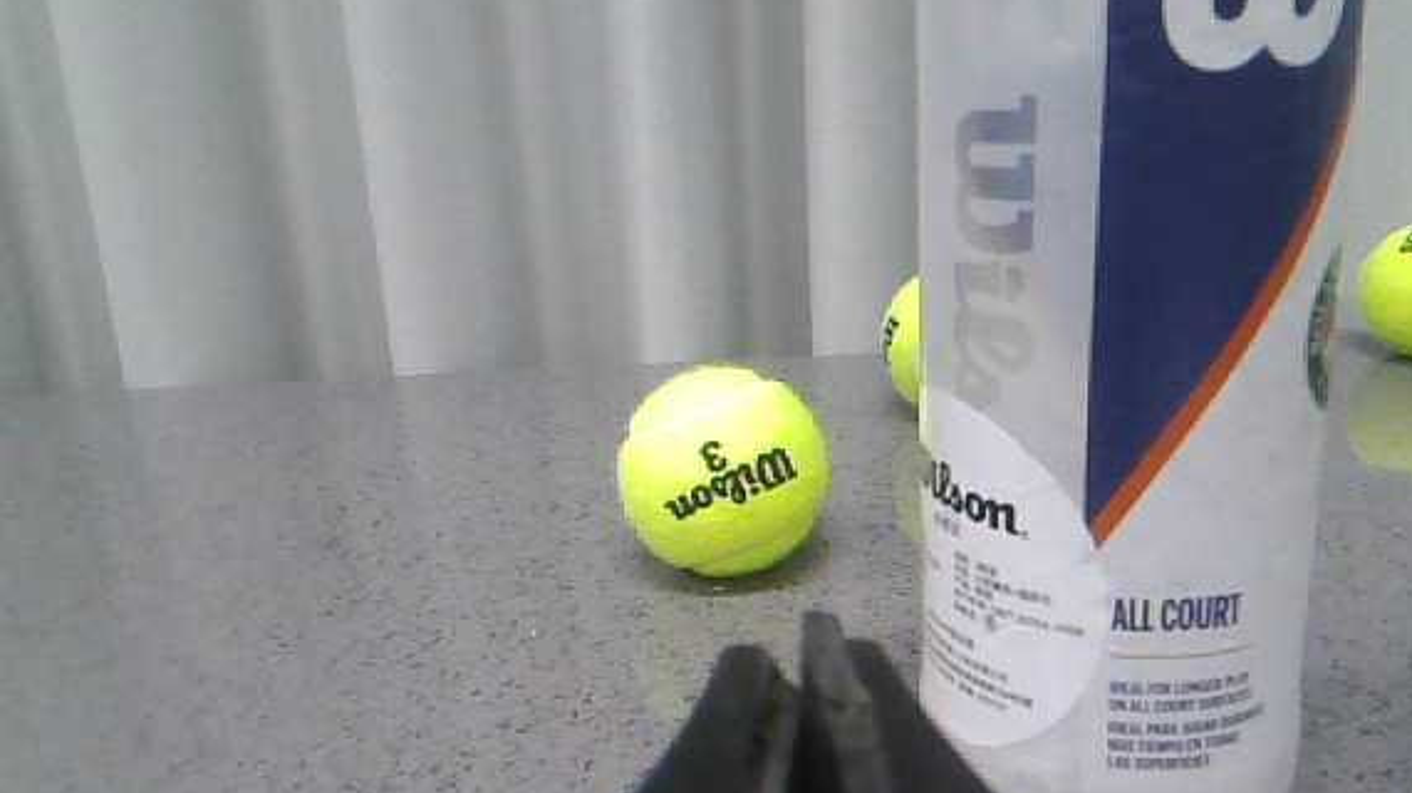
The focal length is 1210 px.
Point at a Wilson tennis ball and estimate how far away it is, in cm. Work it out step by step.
Position in the image: (900, 328)
Opposite edges: (899, 392), (902, 285)
Size in pixels = sqrt((902 - 899)^2 + (392 - 285)^2) = 107 px
Actual size: about 4.8 cm
Distance from the camera = focal length * actual size / size in pixels = 1210 * 4.8 / 107 = 54.3 cm
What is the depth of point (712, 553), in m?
0.373
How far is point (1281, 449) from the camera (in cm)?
20.4
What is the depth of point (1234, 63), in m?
0.180
